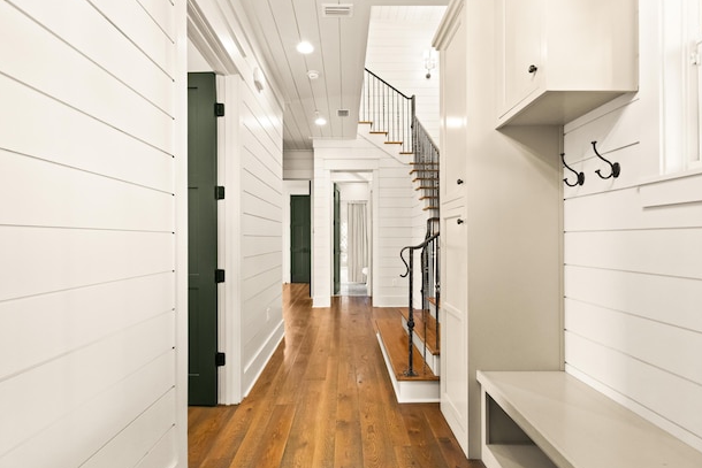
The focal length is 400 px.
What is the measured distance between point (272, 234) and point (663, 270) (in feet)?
11.0

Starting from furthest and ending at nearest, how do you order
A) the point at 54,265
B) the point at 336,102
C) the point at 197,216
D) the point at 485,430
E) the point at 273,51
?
1. the point at 336,102
2. the point at 273,51
3. the point at 197,216
4. the point at 485,430
5. the point at 54,265

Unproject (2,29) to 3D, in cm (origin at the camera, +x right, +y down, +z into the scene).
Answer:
(-77, -45, 87)

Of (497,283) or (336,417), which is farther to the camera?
(336,417)

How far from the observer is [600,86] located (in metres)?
1.52

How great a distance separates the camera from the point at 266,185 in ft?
12.5

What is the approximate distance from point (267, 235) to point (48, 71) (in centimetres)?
292

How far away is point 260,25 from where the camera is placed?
2.96m

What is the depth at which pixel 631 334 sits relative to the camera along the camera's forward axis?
152 centimetres

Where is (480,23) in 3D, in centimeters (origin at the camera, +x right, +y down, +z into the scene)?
(66, -107, 203)

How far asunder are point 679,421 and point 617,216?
0.73 m

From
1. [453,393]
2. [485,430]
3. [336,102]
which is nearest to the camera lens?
[485,430]

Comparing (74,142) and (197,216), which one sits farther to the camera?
(197,216)

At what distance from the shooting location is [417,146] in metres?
6.09

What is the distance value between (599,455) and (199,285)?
2.36m

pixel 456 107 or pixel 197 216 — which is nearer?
pixel 456 107

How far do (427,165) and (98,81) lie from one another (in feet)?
16.1

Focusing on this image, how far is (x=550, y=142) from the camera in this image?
2.00m

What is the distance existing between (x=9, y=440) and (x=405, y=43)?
7509mm

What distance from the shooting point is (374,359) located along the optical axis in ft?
12.3

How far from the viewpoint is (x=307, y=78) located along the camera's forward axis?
3.92 metres

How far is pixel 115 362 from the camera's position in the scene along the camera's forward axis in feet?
4.27

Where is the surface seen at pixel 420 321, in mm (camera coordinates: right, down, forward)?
(656, 826, 3778)
